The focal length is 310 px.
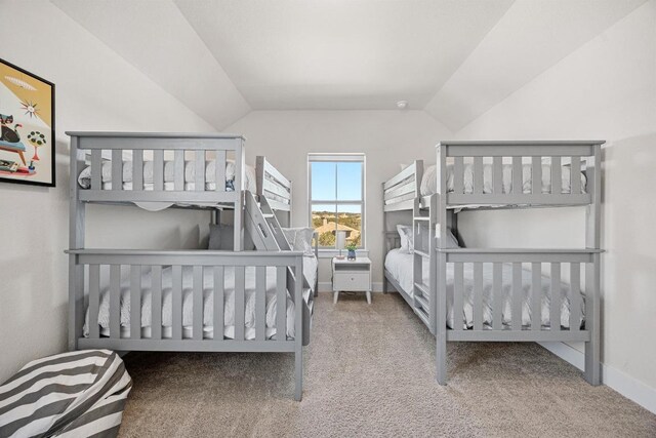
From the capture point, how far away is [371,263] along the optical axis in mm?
4105

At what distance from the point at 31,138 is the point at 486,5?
2956 mm

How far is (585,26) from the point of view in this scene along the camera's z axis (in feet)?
6.49

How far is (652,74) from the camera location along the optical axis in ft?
5.52

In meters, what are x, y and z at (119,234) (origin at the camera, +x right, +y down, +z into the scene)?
(-1.59, 0.12, 2.34)

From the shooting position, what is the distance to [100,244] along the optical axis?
216 cm

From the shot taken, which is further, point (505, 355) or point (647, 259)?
point (505, 355)

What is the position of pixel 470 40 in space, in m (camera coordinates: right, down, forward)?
(1.19, -1.49, 2.57)

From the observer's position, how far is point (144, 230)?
2.66m

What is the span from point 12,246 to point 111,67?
1.42 m

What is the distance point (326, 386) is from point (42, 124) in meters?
2.24

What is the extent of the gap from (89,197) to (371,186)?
3.26m

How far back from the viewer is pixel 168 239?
3.08 m

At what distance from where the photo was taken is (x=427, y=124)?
4301 millimetres

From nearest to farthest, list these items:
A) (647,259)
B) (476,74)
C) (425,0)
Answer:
(647,259)
(425,0)
(476,74)

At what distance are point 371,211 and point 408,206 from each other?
4.19ft

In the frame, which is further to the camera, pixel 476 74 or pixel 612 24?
pixel 476 74

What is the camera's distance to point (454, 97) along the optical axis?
11.7ft

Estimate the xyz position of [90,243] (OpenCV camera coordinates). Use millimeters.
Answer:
(-1600, 166, 2076)

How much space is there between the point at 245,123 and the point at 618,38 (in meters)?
3.79

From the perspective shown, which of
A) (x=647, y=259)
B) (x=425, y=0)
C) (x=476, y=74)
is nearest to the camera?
(x=647, y=259)

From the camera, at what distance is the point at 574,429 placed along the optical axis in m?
1.51
